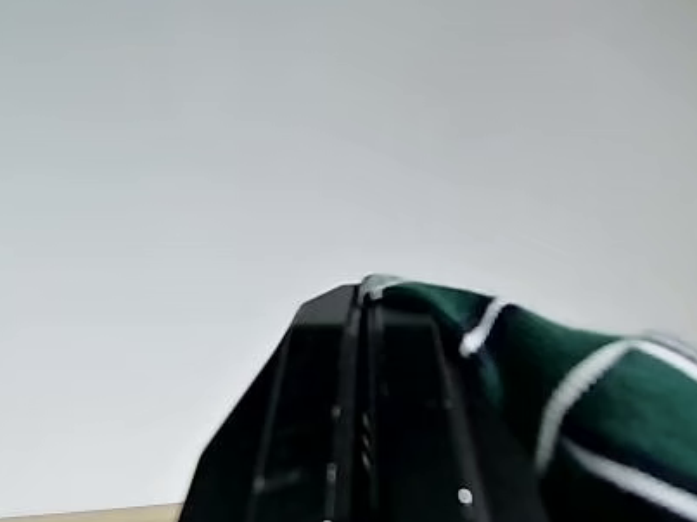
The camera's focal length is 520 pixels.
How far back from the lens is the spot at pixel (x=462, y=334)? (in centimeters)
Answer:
7 centimeters
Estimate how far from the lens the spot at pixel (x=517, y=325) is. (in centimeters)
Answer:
8 centimeters
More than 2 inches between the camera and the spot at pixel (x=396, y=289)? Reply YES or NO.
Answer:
YES
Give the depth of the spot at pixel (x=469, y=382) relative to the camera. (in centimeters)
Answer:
7 centimeters
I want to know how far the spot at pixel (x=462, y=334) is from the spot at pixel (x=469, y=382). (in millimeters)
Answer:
9 millimeters
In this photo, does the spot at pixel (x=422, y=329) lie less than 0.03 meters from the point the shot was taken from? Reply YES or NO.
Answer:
NO
